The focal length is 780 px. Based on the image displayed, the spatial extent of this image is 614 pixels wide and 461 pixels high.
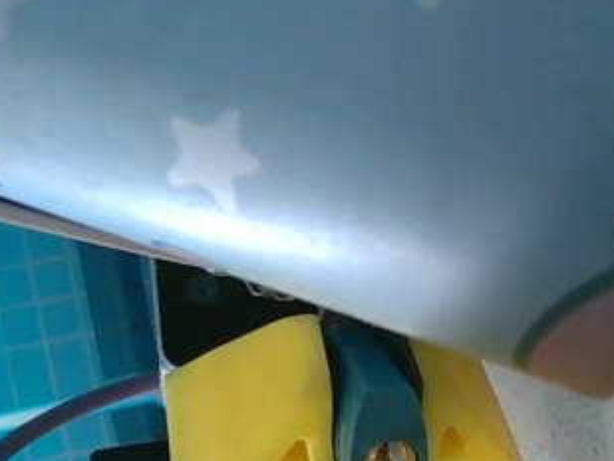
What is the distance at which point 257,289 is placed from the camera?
0.664 feet

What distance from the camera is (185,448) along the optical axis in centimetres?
12.4

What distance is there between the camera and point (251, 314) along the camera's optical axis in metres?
0.202

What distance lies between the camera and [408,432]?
10.8 centimetres

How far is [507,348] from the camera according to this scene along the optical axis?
59 millimetres

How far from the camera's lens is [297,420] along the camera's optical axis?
11.0 centimetres

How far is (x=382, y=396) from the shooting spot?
0.347ft

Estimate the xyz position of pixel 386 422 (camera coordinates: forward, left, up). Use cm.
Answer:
(10.7, -1.1, -2.7)

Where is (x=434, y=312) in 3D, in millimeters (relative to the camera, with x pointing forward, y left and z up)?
(59, -10, -6)

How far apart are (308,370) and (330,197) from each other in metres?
0.061

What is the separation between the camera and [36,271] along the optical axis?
0.761 m

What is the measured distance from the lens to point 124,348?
2.499ft

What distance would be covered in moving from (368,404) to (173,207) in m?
0.054

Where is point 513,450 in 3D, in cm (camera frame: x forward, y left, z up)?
(12.3, -3.4, -3.6)
